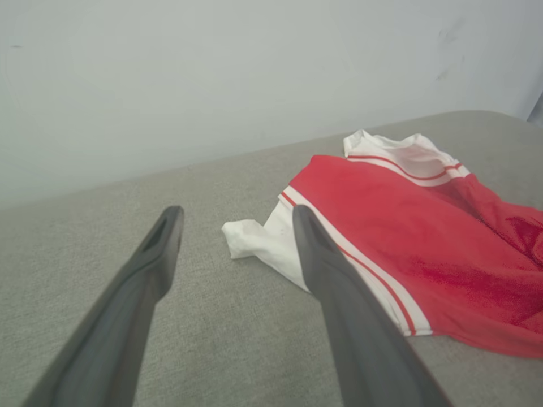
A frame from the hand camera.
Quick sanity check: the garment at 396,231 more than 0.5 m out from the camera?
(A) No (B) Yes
(A) No
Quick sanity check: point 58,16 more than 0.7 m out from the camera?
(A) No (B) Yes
(A) No
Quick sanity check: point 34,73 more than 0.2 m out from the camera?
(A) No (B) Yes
(B) Yes
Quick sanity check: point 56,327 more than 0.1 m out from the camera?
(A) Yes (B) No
(A) Yes
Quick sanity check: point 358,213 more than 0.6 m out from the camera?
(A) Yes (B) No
(B) No
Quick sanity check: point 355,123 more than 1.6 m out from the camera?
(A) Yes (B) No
(B) No
